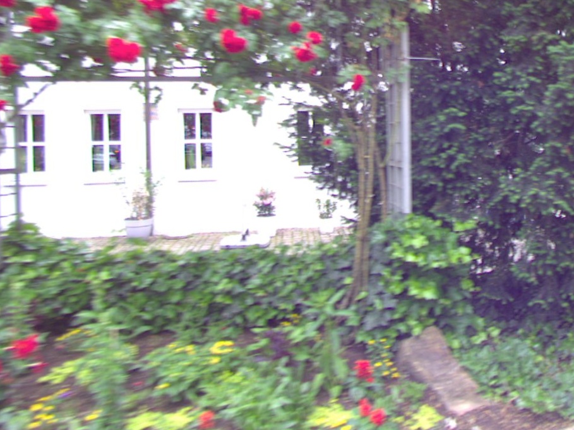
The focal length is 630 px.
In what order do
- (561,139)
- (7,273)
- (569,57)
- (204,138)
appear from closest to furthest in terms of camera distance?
(569,57), (561,139), (7,273), (204,138)

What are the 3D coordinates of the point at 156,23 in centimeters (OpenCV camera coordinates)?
(-68, -98, 340)

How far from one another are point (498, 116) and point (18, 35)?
270 centimetres

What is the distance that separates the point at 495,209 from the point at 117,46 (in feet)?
8.00

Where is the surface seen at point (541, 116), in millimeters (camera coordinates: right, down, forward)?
(1391, -509, 3233)

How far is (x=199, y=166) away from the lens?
12688 mm

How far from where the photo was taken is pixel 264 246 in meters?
10.9

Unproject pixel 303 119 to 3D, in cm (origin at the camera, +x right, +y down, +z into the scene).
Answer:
(15, -80, 548)

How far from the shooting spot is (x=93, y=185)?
12.6 meters

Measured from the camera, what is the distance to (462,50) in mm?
3863

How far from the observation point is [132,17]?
3322 mm

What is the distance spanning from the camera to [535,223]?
405cm

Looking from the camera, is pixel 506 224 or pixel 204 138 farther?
pixel 204 138

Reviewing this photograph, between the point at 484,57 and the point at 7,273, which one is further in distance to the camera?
the point at 7,273

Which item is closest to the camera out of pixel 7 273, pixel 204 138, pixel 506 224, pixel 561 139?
pixel 561 139

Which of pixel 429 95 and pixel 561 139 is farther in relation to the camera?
pixel 429 95

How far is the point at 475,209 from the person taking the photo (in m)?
3.89

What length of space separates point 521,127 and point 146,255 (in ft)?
26.5

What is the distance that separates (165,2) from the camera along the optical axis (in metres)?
3.19

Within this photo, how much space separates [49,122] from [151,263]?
424cm

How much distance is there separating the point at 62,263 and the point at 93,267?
34.2 inches

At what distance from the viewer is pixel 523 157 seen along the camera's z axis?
12.5ft

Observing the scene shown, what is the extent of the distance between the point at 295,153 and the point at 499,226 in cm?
177
